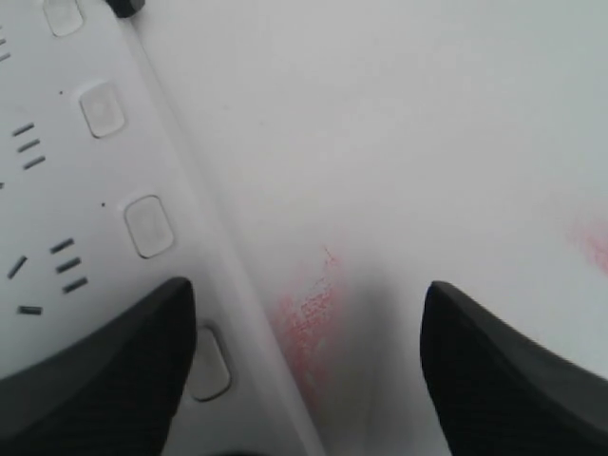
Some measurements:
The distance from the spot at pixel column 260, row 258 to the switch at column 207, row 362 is 4.2 cm.
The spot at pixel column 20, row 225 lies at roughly 14.1 cm from the camera.
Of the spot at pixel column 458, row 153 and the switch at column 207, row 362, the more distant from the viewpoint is the spot at pixel column 458, row 153.
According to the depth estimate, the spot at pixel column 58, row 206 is 14.1 cm from the camera.
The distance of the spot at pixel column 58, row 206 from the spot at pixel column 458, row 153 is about 12.7 cm.
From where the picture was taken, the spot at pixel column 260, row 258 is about 15.7 cm away.
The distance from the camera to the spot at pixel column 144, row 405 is 8.8 cm.
